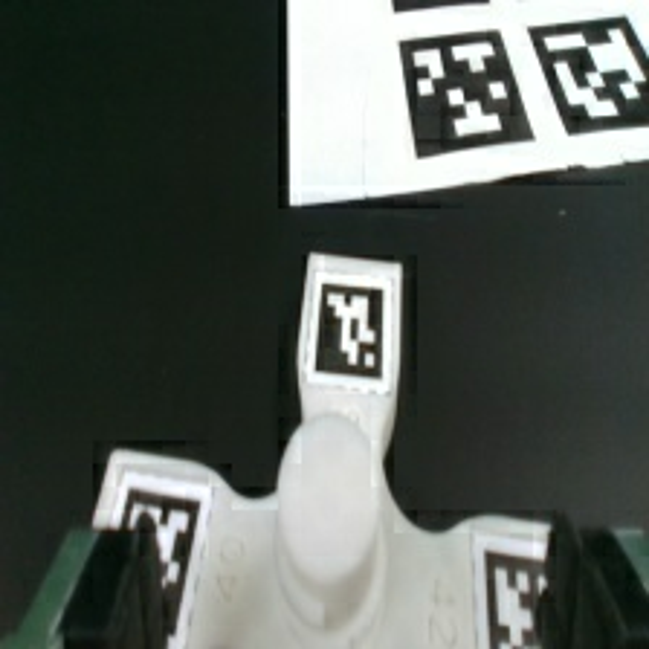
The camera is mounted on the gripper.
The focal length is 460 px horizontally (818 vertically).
### is point x=488, y=566 more distant from the lens than the marker board at x=479, y=88
Answer yes or no.
no

### Which is closest to the camera between point x=595, y=123 and point x=340, y=598?
Weighing point x=595, y=123 against point x=340, y=598 for camera distance, the nearer is point x=340, y=598.

### How far into the scene is point x=465, y=285, counting from the camera?
The estimated depth of point x=465, y=285 from the camera is 0.160 metres.

### Tell me which of point x=592, y=340 and point x=317, y=606 sits nearer to the lens.
Point x=592, y=340 and point x=317, y=606 differ in depth, and the closer of them is point x=317, y=606.

### Depth of point x=308, y=502 from the viewer?
From where the picture was taken, point x=308, y=502 is about 0.090 metres away.

